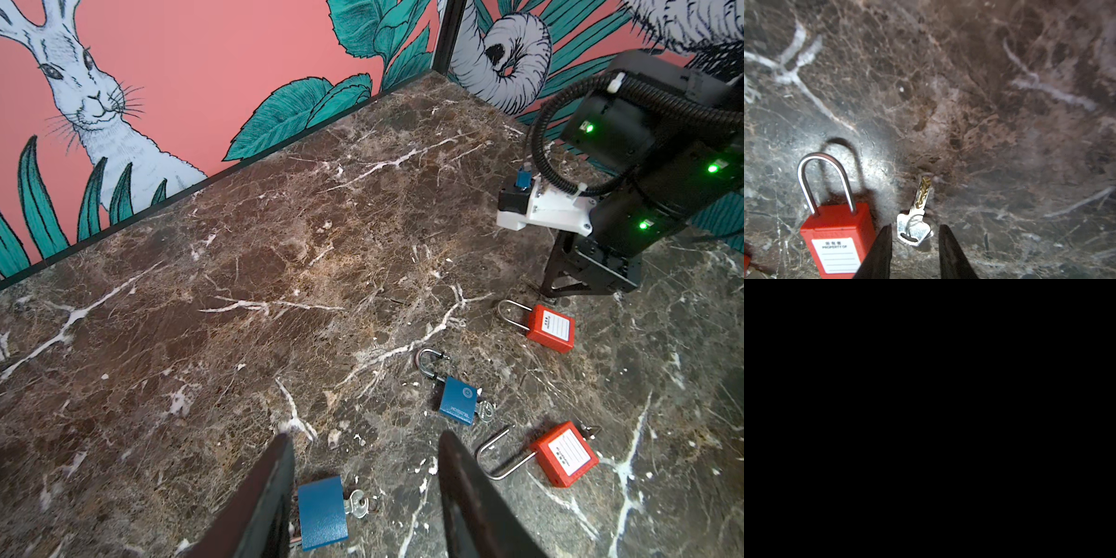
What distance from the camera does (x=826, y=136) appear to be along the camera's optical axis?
0.090 meters

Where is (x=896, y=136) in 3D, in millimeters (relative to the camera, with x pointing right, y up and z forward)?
(-21, 1, 93)

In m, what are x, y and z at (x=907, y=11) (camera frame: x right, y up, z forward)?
(-0.011, 0.056, 0.075)

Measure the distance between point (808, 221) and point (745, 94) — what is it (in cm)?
7.9

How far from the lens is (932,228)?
4.56 inches

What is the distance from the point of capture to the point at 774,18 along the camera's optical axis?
0.071 metres

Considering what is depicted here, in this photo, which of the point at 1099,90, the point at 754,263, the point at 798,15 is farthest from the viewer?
the point at 754,263

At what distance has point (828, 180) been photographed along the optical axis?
100 millimetres

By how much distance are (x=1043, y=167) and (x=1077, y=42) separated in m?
0.063

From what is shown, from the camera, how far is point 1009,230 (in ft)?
0.392

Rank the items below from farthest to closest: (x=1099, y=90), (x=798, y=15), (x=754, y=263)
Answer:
(x=754, y=263), (x=1099, y=90), (x=798, y=15)

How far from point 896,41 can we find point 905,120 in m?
0.037

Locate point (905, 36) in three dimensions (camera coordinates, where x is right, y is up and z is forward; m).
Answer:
(-0.013, 0.047, 0.078)

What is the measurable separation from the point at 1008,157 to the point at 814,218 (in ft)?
0.421

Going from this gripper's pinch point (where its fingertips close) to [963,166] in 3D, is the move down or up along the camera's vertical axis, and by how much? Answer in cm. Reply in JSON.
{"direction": "up", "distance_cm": 3.7}

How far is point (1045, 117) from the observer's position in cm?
9.5

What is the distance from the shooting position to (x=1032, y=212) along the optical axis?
0.378 feet

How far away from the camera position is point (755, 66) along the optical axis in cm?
7.6

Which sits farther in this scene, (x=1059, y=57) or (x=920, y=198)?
(x=920, y=198)

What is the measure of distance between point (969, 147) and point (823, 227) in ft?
0.329

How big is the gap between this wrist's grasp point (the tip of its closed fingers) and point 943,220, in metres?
0.030

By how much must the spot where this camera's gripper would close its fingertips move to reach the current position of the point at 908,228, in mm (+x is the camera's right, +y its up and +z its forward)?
(-6, -9, 22)

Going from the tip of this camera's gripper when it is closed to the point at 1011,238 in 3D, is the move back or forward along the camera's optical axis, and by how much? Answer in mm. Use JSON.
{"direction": "forward", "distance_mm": 30}

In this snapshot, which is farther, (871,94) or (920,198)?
(920,198)

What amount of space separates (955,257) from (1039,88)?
8.9 cm

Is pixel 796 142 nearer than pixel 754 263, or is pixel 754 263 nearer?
pixel 796 142

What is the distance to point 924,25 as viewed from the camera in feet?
0.252
